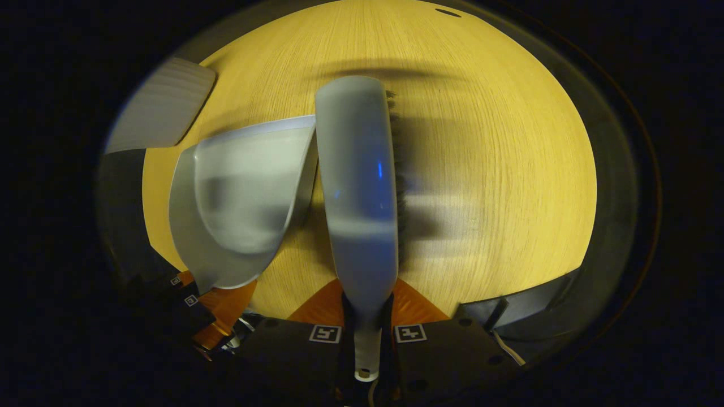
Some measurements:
the broom located at <357, 186> z-depth: 3 in
distance from camera to pixel <377, 321>: 4 in
lens-to-pixel <361, 316> distance: 4 in
pixel <370, 324> distance from lens: 4 in
depth at pixel <367, 197>: 3 in
